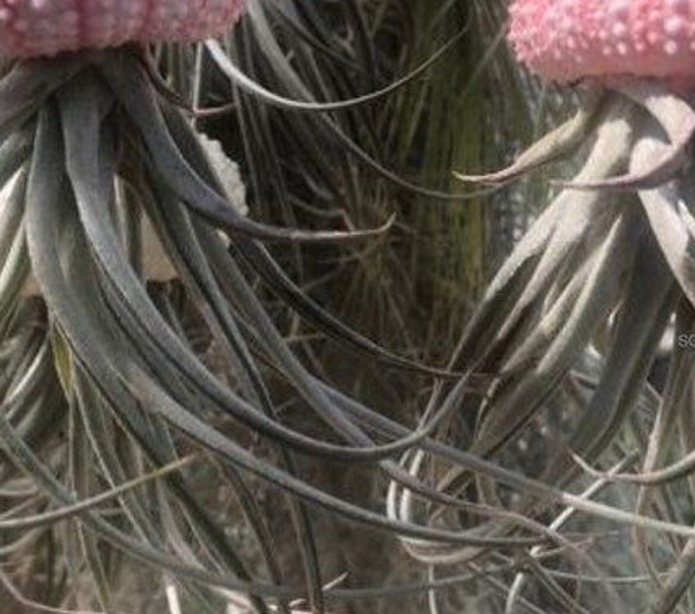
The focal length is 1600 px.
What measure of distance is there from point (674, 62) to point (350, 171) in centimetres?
17

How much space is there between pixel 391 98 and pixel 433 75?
13 mm

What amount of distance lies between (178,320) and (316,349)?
105 millimetres

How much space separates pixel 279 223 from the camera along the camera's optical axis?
1.37 feet

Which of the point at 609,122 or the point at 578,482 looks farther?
the point at 578,482

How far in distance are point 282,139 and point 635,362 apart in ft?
0.55

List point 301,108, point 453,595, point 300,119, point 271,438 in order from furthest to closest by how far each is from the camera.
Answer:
point 453,595 > point 300,119 > point 301,108 > point 271,438

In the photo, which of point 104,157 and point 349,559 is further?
point 349,559

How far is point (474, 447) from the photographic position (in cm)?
29

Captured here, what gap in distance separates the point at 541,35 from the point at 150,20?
0.22ft

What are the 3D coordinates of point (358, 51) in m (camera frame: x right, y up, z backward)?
(0.00, 0.07, -0.43)

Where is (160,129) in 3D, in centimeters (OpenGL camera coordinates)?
(-3, 3, -28)

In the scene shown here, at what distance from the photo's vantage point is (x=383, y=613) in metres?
0.49

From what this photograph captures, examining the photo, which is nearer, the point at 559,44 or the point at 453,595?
the point at 559,44

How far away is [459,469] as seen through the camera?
0.99 feet

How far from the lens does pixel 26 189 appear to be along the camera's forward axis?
0.90ft

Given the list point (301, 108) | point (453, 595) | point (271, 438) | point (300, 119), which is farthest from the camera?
point (453, 595)

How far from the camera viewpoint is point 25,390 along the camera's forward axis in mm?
352

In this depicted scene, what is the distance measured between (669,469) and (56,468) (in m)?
0.22

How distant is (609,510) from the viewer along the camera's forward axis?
26 centimetres

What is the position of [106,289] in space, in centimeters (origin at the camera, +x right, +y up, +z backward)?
(-4, 0, -27)

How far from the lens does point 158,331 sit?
262 mm

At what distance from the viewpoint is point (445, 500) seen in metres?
0.27
